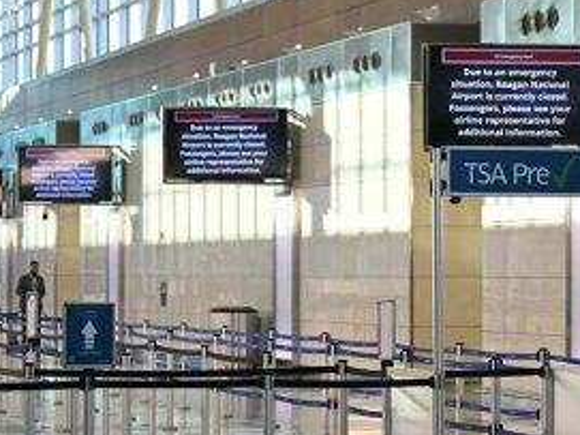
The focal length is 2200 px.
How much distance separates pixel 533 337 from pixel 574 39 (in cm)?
391

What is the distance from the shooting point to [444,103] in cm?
2181

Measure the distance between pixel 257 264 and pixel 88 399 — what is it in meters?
27.3

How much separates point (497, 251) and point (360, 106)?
642 centimetres

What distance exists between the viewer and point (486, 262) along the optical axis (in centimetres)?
2878

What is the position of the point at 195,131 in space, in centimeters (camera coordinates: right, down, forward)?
(-151, -138, 3584)

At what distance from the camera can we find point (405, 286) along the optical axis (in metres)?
32.4

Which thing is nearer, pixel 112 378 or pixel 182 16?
pixel 112 378

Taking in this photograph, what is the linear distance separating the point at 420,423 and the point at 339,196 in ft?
67.4

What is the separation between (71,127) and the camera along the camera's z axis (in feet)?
183

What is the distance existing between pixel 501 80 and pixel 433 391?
8.40 meters

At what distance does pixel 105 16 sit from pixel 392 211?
81.7ft

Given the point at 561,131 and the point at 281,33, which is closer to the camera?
the point at 561,131

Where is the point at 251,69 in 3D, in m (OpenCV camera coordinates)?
(-0.70, -2.70, 40.50)

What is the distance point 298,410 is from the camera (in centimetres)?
2622

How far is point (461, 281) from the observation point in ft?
108

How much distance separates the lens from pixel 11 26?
6893 centimetres

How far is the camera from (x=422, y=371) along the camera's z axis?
1106 inches

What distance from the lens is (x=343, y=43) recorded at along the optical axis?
3495cm

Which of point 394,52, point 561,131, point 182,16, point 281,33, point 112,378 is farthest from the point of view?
point 182,16

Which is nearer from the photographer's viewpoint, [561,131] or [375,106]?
[561,131]

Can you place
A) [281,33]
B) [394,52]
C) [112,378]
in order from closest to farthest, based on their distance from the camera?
[112,378] < [394,52] < [281,33]

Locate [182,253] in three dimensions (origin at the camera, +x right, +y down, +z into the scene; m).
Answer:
(-2.22, 0.76, 46.36)
